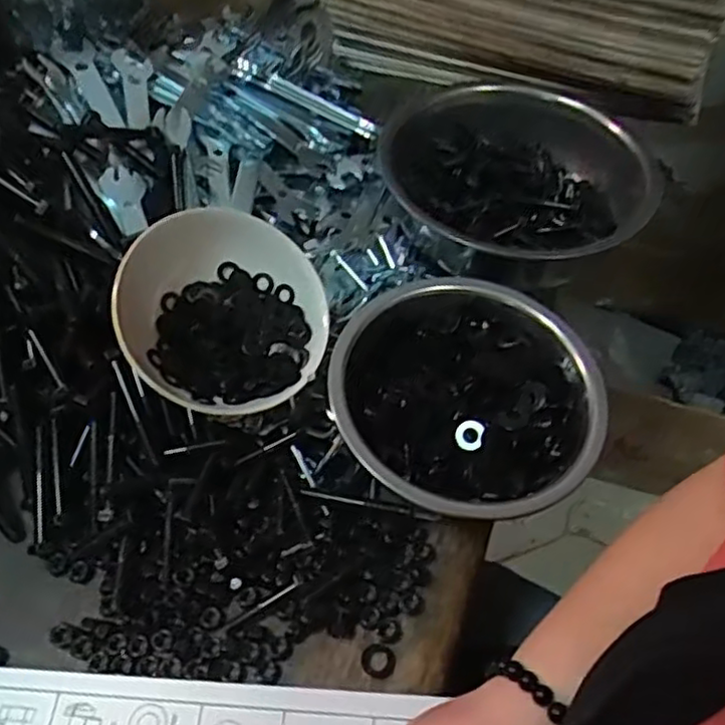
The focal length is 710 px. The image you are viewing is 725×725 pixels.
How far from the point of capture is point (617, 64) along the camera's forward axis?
68.5cm

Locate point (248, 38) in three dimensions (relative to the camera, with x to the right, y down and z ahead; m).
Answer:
(-0.111, -0.317, 0.698)

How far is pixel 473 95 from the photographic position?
2.139 ft

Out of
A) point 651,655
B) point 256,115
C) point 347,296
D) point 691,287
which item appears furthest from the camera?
point 691,287

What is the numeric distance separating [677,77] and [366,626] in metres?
0.576

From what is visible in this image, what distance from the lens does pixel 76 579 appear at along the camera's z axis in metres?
0.442

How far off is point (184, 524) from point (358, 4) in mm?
599

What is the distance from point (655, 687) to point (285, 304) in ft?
1.049

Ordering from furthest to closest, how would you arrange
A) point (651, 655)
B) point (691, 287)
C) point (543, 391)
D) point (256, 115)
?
1. point (691, 287)
2. point (256, 115)
3. point (543, 391)
4. point (651, 655)

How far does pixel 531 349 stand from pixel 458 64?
40.8cm

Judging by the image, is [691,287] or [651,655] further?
[691,287]

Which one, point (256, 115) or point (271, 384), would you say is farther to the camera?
point (256, 115)

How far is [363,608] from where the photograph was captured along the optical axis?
43.4cm

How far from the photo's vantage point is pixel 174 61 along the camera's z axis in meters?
0.668

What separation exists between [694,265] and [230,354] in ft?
3.507

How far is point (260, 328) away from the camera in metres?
0.482

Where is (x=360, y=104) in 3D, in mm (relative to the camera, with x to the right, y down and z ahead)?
(-2, -270, 749)

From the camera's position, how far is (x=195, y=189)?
1.899 feet

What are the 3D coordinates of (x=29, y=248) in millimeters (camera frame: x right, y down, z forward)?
(-213, -73, 457)

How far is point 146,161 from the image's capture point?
55.7 centimetres

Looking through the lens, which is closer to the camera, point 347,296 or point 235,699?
point 235,699

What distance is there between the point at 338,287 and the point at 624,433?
0.765 meters

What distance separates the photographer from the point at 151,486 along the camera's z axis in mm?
449
